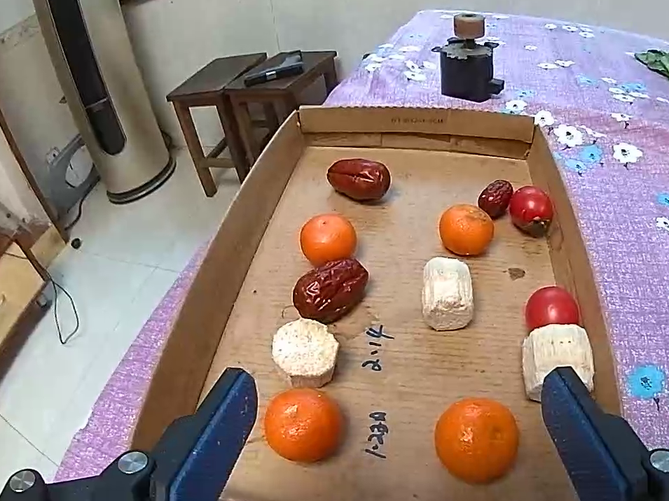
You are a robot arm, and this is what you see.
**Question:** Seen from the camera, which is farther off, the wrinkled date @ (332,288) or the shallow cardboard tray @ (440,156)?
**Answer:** The shallow cardboard tray lies farther out.

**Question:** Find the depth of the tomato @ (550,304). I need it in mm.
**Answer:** 209 millimetres from the camera.

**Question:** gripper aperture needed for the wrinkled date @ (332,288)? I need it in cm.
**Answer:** About 2.8 centimetres.

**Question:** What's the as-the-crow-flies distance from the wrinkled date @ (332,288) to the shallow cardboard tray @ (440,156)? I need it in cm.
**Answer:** I get 17.7 centimetres.

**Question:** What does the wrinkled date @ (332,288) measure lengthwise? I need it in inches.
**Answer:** It's about 1.7 inches long.

